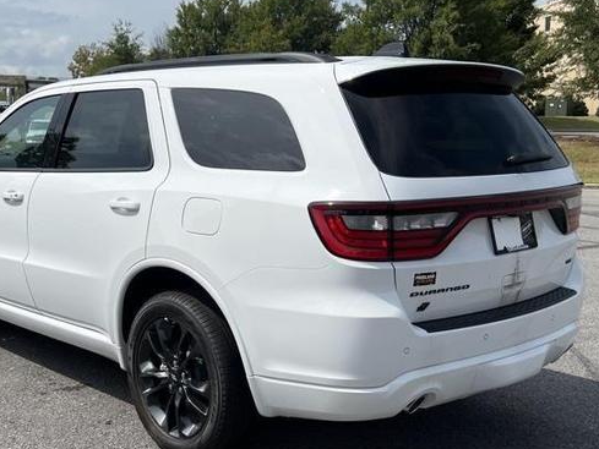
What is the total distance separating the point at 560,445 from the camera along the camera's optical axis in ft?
14.0

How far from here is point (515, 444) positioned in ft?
14.1

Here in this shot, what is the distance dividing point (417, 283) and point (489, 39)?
104ft

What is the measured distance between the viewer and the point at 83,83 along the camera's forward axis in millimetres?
4780

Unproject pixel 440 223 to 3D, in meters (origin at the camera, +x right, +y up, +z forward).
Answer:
(0.56, 0.00, 3.40)

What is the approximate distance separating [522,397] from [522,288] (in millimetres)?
1383

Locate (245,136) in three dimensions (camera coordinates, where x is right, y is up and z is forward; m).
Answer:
(-0.24, 0.39, 3.75)

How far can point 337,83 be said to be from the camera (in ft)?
11.7

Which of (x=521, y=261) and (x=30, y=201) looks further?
(x=30, y=201)

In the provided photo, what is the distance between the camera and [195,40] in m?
59.4

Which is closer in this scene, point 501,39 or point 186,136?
point 186,136

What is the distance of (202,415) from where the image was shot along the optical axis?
383 cm

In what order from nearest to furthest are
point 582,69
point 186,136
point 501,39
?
point 186,136
point 582,69
point 501,39

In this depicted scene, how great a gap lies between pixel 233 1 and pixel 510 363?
5892cm

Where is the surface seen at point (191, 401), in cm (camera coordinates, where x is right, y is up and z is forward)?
(-50, -83, 388)

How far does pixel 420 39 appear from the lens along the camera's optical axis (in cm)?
3174

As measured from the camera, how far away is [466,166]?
365 cm

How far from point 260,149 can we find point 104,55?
228ft

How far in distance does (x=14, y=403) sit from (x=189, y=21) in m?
57.7

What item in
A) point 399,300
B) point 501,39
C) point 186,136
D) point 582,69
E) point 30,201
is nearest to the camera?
point 399,300

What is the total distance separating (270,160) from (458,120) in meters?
0.88

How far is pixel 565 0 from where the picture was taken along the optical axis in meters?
25.4
